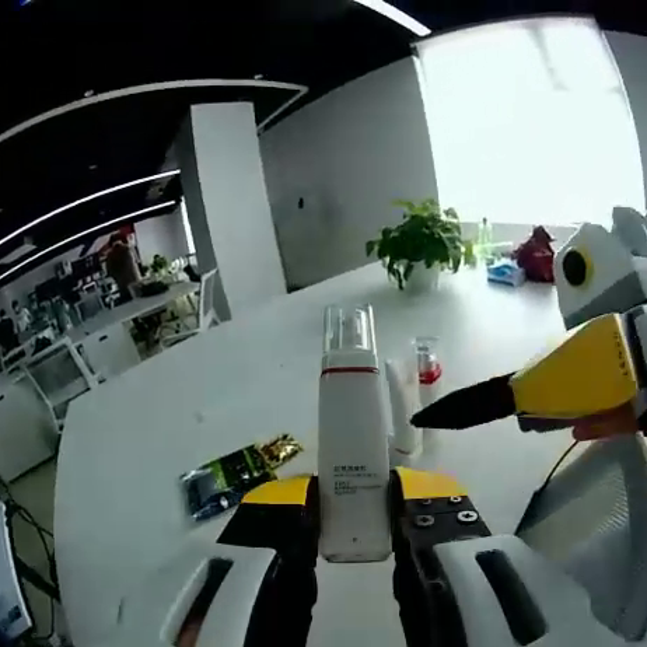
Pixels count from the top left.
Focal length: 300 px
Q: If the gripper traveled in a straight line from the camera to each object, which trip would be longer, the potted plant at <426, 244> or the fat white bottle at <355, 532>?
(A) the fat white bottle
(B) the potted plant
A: B
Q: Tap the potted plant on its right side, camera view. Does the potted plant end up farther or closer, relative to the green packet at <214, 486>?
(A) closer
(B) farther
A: A
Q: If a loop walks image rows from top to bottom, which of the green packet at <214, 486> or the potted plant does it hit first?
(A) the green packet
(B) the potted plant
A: B
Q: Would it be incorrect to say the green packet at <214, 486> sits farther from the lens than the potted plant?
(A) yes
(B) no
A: A
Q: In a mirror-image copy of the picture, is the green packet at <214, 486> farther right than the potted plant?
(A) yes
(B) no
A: A
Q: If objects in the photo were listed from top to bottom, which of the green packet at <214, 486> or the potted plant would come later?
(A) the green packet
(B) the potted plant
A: A
